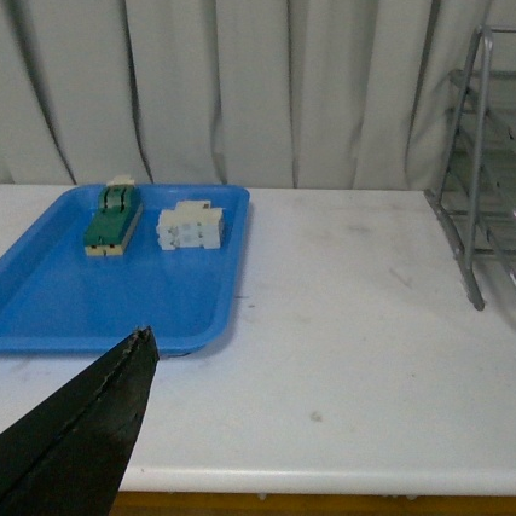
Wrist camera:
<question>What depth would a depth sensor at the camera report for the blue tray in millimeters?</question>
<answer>528 millimetres from the camera.</answer>
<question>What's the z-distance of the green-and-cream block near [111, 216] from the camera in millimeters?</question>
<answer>I'd estimate 617 millimetres.</answer>
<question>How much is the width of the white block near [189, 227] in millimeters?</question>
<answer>Maybe 79 millimetres.</answer>
